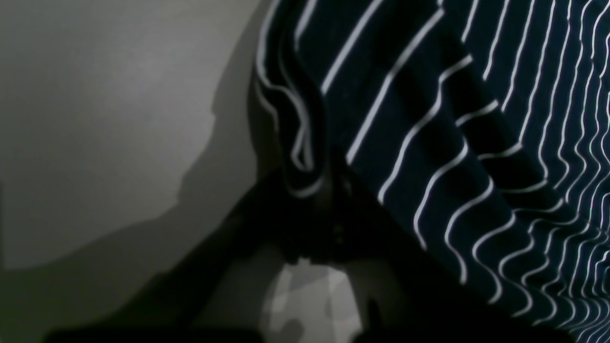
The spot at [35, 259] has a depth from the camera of 8.5 cm.
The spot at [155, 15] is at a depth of 9.7 cm.
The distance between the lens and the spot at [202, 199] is 10.3 cm.
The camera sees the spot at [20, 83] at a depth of 8.3 cm.
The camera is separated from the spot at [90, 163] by 9.0 cm.
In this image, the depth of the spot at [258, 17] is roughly 11.0 cm.
